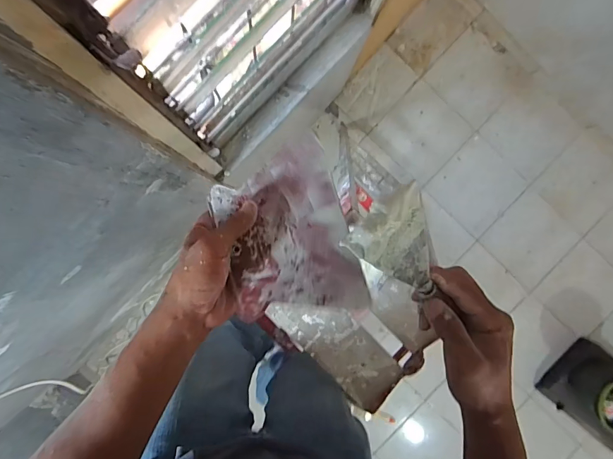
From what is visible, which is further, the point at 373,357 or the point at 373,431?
the point at 373,431

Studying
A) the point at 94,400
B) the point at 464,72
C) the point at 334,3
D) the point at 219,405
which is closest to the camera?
the point at 94,400

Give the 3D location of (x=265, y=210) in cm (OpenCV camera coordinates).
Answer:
(-4.0, -1.8, 38.8)

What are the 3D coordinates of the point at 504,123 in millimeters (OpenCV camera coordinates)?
(992, -531, 2102)

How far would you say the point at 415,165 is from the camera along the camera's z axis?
7.088 feet

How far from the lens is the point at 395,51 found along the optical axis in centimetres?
209.4

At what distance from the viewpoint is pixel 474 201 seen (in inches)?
85.63

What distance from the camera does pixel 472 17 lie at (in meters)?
2.110

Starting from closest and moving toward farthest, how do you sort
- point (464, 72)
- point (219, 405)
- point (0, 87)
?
point (0, 87), point (219, 405), point (464, 72)

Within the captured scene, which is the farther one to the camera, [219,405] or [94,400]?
[219,405]

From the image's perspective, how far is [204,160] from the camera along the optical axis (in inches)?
40.55

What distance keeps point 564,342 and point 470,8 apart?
1753mm

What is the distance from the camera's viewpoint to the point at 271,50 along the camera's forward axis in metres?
1.077

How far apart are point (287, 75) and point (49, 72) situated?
949mm

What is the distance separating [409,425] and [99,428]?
2134 mm

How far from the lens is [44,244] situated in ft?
1.753

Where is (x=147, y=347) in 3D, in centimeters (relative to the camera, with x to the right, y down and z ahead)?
(-14.0, 10.4, 34.7)

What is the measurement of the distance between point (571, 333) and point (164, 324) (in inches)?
91.73

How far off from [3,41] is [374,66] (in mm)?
2050

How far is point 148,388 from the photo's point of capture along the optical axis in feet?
1.151

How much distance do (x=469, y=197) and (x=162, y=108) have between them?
74.40 inches

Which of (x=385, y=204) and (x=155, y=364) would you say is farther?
(x=155, y=364)

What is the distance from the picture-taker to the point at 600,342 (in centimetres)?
222.3
